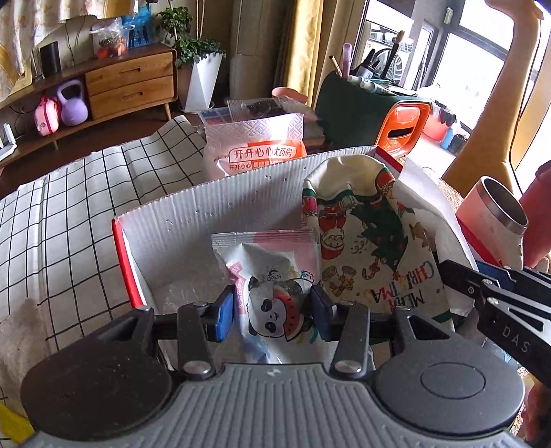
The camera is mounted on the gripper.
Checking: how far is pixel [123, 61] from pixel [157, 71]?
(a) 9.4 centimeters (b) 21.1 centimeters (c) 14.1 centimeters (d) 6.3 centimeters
b
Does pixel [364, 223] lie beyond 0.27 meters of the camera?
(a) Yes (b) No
b
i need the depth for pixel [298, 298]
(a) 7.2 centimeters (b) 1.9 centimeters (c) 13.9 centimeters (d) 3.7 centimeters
c
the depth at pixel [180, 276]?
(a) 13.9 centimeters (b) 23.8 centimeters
b
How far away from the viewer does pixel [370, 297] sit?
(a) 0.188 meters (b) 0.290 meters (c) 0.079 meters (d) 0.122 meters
a
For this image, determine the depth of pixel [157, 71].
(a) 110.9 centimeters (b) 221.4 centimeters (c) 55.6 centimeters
a
